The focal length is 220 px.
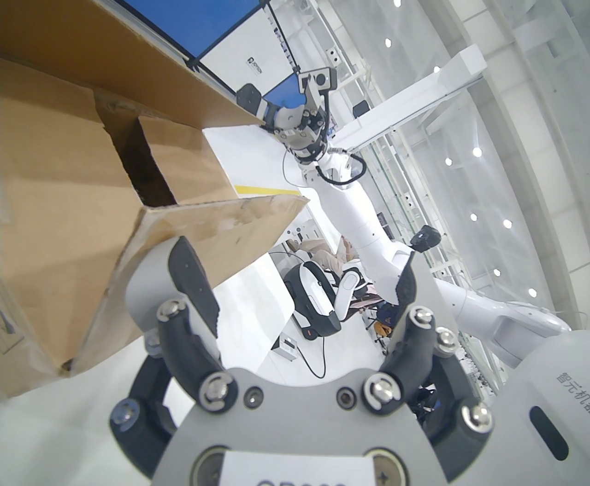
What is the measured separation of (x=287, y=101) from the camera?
4.042m

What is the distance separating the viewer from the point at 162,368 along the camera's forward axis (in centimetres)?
7.7

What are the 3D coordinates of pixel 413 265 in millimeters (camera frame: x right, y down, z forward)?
(55, 11, 108)

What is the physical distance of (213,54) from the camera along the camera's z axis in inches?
98.23

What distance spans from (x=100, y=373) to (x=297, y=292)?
173.5 cm

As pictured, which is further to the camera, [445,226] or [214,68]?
[445,226]

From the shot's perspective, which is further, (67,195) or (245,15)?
(245,15)

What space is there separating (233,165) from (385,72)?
5.498 metres

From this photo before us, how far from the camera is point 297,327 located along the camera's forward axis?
201.9 cm

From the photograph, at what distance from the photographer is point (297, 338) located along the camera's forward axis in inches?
76.73

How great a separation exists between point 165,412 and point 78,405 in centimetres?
25.9

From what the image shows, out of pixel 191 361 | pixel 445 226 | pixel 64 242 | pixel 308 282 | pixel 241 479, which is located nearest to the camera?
pixel 241 479

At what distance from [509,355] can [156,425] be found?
1.852ft

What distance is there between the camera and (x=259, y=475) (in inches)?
1.77

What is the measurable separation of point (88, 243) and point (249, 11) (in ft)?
10.588

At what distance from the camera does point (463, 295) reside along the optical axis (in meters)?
0.451

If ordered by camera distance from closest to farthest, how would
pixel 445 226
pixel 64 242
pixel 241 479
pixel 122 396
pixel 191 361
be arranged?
pixel 241 479, pixel 191 361, pixel 64 242, pixel 122 396, pixel 445 226

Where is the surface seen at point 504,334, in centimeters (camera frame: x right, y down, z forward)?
(38.9, 17.7, 39.7)

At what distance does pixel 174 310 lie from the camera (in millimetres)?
76

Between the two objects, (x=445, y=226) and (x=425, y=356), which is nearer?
(x=425, y=356)

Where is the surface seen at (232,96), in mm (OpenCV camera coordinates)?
(-1064, -2251, 3305)

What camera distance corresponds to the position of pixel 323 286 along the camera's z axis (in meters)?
2.234

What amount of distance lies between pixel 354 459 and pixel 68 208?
216 millimetres
